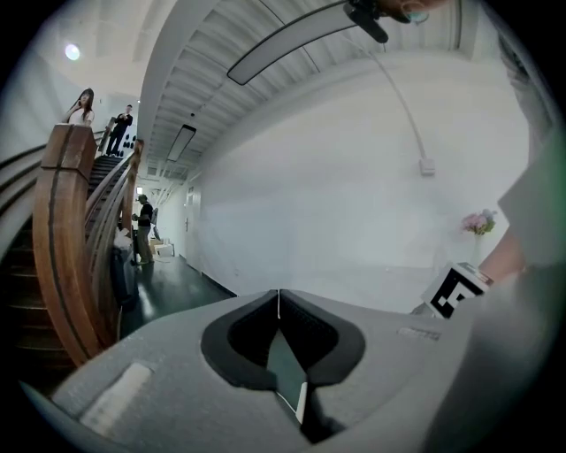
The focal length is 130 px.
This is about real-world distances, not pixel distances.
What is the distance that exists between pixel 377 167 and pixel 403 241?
487 mm

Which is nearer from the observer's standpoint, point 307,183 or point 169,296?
point 307,183

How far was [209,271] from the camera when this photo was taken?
2072 mm

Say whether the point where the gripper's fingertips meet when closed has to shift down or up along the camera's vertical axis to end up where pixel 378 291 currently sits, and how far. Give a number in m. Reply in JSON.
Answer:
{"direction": "down", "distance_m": 0.377}

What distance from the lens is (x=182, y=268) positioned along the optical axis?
253.9cm

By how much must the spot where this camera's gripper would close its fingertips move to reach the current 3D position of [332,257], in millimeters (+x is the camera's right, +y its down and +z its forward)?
(355, 178, 783)

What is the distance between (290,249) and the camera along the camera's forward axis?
1.107 metres

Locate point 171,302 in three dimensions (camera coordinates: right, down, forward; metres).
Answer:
(-1.433, 1.013, 1.292)

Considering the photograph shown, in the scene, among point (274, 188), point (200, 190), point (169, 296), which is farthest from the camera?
point (200, 190)

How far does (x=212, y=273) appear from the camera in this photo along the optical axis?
199.3 centimetres

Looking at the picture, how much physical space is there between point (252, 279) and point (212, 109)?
2.326m

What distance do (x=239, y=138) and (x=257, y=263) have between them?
1.672m

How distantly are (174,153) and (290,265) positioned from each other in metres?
2.701

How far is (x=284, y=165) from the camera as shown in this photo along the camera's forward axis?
3.812 ft

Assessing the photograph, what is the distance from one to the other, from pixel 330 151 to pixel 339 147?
2.91 inches

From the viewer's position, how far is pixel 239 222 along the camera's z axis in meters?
1.544

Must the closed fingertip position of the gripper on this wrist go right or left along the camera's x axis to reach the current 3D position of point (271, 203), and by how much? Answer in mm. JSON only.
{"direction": "left", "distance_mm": 107}

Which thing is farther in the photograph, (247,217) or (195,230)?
(195,230)

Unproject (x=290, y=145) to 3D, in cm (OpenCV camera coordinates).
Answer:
(8.3, -72.7, 112.4)

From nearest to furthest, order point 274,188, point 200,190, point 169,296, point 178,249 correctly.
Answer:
1. point 274,188
2. point 169,296
3. point 200,190
4. point 178,249

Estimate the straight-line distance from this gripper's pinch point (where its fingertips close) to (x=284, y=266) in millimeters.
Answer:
1081

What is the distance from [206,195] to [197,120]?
127.0cm

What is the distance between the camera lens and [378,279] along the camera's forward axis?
703 millimetres

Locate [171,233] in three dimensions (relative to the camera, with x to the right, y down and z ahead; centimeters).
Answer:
(-407.8, 32.6, 411.2)

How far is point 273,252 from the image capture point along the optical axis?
47.88 inches

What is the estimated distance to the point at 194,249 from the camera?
8.261ft
